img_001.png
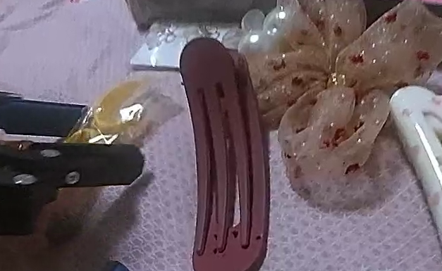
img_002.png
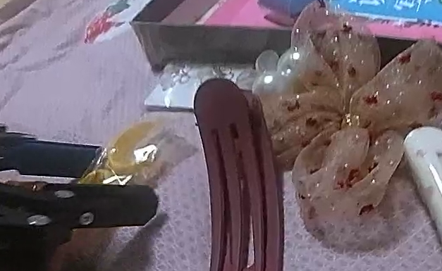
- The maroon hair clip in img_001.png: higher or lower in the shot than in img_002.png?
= higher
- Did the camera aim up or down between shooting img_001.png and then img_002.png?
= up
